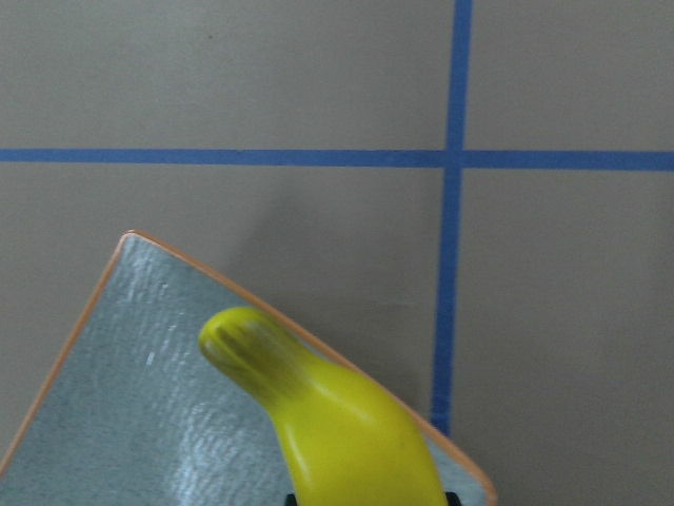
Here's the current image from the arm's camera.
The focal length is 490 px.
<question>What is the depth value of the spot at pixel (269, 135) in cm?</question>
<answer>30</answer>
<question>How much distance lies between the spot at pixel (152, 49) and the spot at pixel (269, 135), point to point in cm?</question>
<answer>12</answer>
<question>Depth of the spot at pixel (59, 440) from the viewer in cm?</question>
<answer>26</answer>
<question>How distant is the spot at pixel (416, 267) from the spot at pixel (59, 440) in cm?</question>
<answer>21</answer>
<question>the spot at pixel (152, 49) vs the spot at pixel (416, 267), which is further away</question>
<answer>spot at pixel (152, 49)</answer>
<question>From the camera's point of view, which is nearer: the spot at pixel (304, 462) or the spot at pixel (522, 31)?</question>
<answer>spot at pixel (304, 462)</answer>
